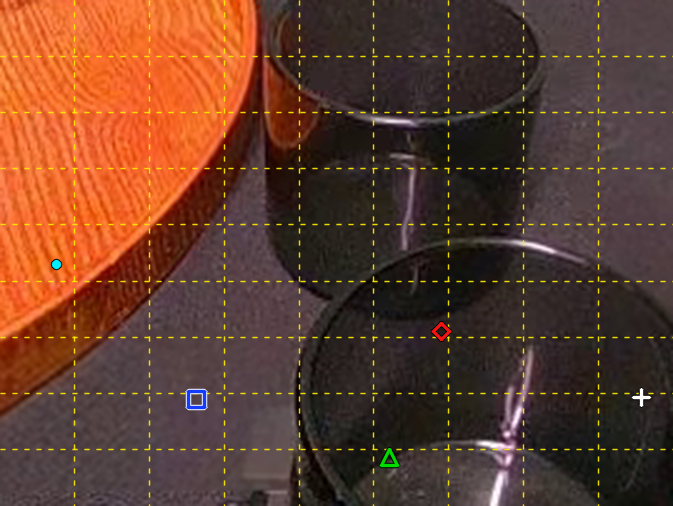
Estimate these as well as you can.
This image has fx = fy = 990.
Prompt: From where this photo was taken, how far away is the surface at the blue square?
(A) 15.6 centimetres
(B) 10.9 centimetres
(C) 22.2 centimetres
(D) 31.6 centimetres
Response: C

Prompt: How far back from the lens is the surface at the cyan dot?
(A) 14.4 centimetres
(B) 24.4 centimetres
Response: B

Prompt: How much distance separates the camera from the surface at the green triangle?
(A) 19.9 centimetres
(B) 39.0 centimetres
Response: A

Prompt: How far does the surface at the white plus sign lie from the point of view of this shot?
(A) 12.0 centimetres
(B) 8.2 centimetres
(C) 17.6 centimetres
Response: C

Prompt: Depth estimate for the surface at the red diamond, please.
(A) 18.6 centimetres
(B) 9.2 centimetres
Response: A

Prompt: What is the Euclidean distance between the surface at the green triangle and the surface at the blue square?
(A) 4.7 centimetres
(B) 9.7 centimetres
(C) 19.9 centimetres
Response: A

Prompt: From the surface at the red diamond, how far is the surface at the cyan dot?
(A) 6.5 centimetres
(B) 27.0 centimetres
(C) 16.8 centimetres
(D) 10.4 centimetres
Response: D

